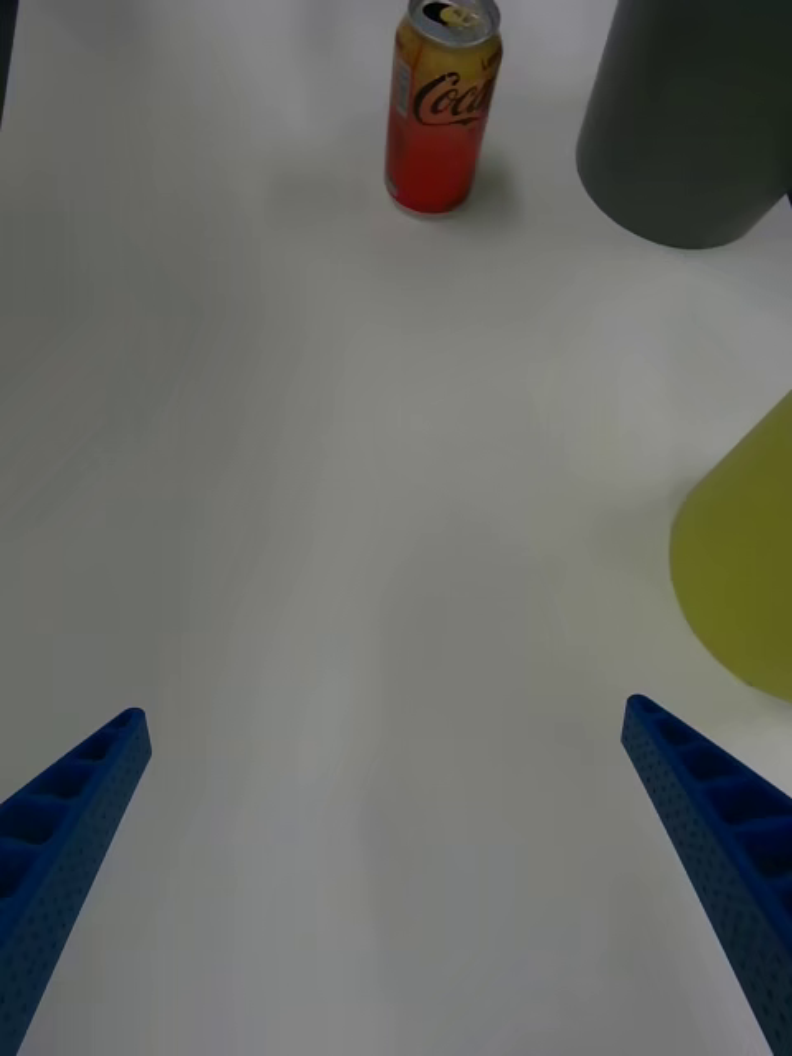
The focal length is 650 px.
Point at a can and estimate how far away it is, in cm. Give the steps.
Location: (436, 103)
Endpoints: (389, 101), (489, 109)
Size in pixels = √((489 - 389)² + (109 - 101)²) = 100 px
Real size ≈ 6.1 cm
Depth = focal length × real size / size in pixels = 650 × 6.1 / 100 = 39.6 cm
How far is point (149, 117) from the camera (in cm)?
45.4
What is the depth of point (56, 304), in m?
0.388
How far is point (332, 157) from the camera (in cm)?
46.1
